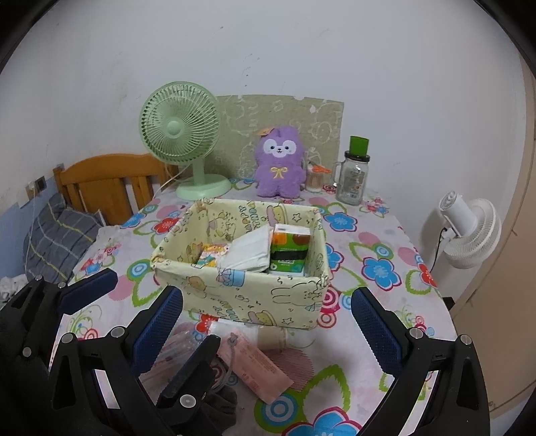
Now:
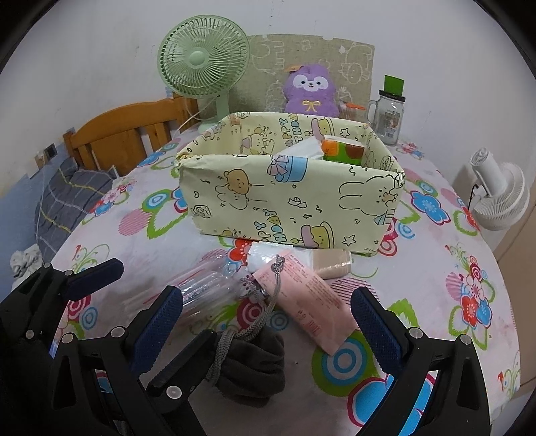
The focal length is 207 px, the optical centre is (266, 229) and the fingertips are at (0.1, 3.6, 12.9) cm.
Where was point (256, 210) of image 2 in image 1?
[213, 299]
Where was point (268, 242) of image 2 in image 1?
[225, 319]
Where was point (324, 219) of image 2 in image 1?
[264, 309]
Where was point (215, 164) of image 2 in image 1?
[179, 270]
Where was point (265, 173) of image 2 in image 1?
[215, 280]
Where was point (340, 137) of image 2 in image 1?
[291, 224]
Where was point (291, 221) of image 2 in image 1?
[240, 308]
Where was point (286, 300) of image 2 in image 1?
[235, 366]
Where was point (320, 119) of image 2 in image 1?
[274, 206]
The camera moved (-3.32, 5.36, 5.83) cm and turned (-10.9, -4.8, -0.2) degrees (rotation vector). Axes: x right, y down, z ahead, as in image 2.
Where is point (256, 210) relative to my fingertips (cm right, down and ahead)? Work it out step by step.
Same point in image 1: (213, 299)
Lens distortion: too large to triangulate
Depth by eye ≈ 18.2 cm
Right of the camera = (x - centre x) · depth / focal length = (256 - 266) · 18.2 / 207 = -0.9 cm
Down from the camera = (y - centre y) · depth / focal length = (210 - 229) · 18.2 / 207 = -1.7 cm
Offset = (right, down, depth) - fingertips = (-0.9, -1.7, 18.2) - (0.1, 3.6, 12.9) = (-1.0, -5.3, 5.3) cm
Would the fingertips close on that exact spot? no
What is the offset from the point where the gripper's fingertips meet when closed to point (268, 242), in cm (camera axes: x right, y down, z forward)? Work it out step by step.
Same point in image 1: (225, 319)
Lens distortion: too large to triangulate
Depth by eye ≈ 20.5 cm
Right of the camera = (x - centre x) · depth / focal length = (268 - 266) · 20.5 / 207 = 0.2 cm
Down from the camera = (y - centre y) · depth / focal length = (242 - 229) · 20.5 / 207 = 1.3 cm
Offset = (right, down, depth) - fingertips = (0.2, 1.3, 20.5) - (0.1, 3.6, 12.9) = (0.1, -2.3, 7.6) cm
Would the fingertips close on that exact spot? no
